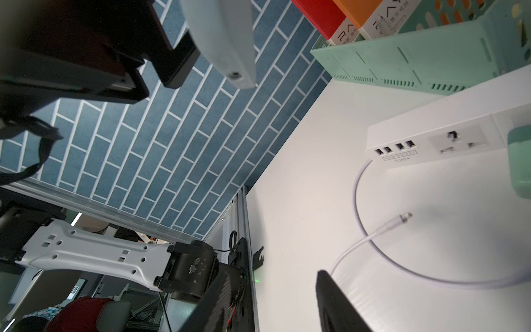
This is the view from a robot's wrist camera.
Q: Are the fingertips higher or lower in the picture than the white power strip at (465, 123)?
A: lower
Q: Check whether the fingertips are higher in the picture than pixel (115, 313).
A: yes
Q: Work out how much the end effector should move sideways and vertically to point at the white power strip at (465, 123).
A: 0.159 m to the right / 0.053 m up
